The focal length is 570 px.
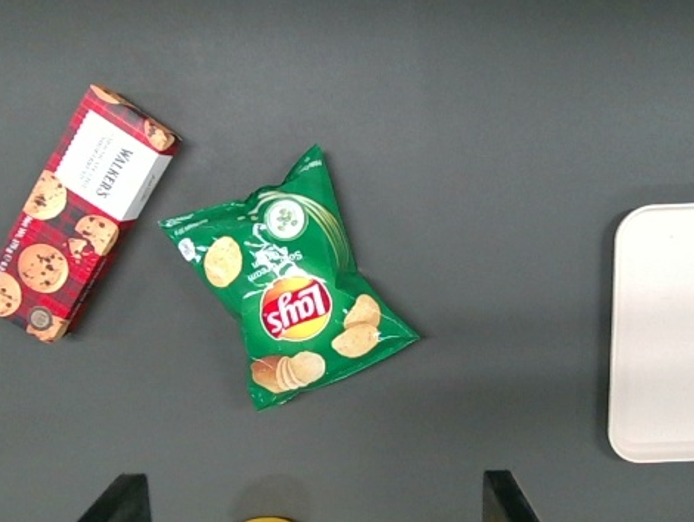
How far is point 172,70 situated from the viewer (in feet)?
1.714

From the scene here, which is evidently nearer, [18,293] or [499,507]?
[499,507]

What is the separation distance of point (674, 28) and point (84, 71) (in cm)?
52.5

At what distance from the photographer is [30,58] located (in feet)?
1.713

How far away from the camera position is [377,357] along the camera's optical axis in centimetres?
52.5

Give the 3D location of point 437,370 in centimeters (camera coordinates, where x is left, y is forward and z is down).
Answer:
(-8.9, 55.8, 10.8)

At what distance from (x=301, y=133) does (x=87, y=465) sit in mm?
397

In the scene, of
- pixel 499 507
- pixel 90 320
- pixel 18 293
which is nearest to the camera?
pixel 499 507

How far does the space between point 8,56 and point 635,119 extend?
22.32 inches

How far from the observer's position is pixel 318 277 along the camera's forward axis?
500 mm

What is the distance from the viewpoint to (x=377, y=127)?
52.6 cm

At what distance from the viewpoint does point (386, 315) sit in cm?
51.7

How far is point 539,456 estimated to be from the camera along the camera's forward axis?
22.40 inches

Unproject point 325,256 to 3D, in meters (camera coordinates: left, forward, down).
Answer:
(0.018, 0.498, -0.003)

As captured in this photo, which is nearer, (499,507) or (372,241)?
(499,507)

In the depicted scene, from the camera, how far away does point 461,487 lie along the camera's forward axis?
57.6 cm

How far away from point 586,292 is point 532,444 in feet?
0.534

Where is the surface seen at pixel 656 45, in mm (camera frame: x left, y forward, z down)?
(-274, 512, -191)

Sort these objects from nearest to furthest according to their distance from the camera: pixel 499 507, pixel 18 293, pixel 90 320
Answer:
pixel 499 507 → pixel 18 293 → pixel 90 320

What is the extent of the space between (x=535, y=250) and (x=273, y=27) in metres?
0.312

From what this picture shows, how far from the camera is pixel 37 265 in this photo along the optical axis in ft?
1.667

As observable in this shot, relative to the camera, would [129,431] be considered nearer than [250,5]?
No

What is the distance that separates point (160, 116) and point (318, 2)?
6.82 inches
